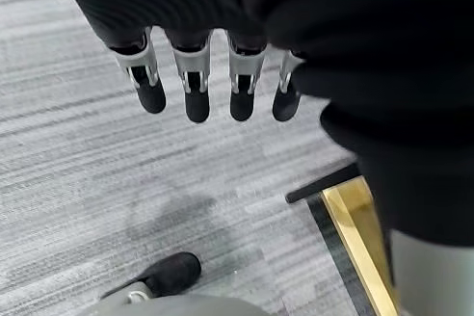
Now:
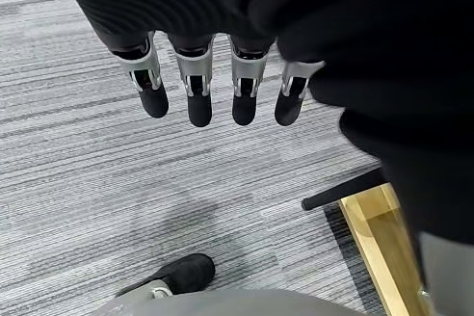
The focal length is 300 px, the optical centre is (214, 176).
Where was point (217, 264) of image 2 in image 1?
[202, 262]
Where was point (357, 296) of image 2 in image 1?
[342, 284]
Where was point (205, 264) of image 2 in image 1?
[190, 262]
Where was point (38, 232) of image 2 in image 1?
[16, 239]
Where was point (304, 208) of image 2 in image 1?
[288, 202]
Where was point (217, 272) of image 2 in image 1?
[203, 269]
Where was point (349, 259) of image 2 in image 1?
[333, 249]
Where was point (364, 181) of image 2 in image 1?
[344, 174]
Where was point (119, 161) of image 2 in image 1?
[99, 163]
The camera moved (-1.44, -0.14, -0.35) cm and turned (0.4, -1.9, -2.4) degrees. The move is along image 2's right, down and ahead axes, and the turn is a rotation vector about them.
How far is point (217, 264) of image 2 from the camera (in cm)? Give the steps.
Match in image 1: (202, 262)
Lens distortion: small
Corrected for the turn = (202, 262) rotated by (-0.4, 1.9, 2.4) degrees = (208, 264)
Parallax in x = 208 - 217 = -9 px, too small to triangulate
Depth by eye ≈ 54.4 cm
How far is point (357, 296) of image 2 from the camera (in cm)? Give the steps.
Match in image 1: (342, 284)
Lens distortion: small
Corrected for the turn = (342, 284) rotated by (-0.4, 1.9, 2.4) degrees = (349, 294)
Parallax in x = 349 - 357 = -8 px, too small to triangulate
Depth by eye ≈ 56.5 cm
